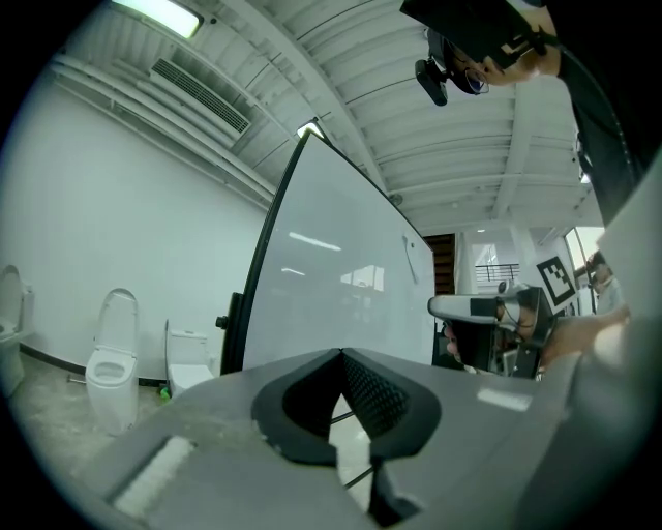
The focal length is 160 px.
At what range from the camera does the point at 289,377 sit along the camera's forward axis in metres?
0.066

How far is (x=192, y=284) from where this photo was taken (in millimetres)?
1402

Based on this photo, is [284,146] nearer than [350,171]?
No

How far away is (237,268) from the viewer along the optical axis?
1.780 m

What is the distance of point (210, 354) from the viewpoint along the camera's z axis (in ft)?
4.667

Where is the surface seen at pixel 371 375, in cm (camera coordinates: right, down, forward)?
(2.0, 5.9, 7.3)

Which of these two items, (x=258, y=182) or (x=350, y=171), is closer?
(x=350, y=171)

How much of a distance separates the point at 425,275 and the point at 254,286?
94.8 centimetres

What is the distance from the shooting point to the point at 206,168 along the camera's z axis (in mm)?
1353

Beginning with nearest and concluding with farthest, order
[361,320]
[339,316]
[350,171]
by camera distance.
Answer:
[339,316] → [361,320] → [350,171]

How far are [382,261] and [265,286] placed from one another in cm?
43.2

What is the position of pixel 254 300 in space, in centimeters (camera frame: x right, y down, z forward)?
(-15.1, 6.5, 27.4)

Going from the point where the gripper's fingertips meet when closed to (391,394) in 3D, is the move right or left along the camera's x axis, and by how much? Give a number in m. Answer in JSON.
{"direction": "right", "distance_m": 0.019}

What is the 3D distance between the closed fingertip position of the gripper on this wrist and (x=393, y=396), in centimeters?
5.7

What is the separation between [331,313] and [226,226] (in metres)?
1.969

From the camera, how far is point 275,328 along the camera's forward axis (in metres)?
0.293

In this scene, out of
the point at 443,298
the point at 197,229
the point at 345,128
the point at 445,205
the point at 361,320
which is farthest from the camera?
the point at 445,205

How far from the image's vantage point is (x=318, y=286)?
37.7 centimetres

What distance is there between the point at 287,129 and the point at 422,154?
1.393 meters

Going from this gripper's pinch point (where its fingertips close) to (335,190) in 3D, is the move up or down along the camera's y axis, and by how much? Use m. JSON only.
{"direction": "up", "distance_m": 0.292}

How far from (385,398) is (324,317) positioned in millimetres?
324

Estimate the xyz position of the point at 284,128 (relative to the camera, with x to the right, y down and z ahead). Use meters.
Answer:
(-0.462, -1.286, 1.139)

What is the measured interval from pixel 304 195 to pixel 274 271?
0.217m

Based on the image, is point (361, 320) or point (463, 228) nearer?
point (361, 320)

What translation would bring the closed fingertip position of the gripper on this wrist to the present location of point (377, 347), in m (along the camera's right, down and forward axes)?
(0.140, 0.228, 0.386)

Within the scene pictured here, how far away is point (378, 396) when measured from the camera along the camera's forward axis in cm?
6.7

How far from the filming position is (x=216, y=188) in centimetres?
158.9
